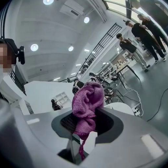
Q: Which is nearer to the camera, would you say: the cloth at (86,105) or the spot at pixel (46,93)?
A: the cloth at (86,105)
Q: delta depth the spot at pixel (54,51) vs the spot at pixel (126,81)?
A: 1.71 metres
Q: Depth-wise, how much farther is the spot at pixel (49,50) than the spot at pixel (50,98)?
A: 0.59 metres
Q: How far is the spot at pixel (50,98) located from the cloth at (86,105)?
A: 3.46 metres
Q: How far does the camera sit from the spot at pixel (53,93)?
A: 3.03 metres
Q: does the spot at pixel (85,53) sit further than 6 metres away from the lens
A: no
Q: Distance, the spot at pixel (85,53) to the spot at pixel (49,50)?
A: 3.56 metres
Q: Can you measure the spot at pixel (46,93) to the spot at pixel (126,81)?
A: 4.59 metres
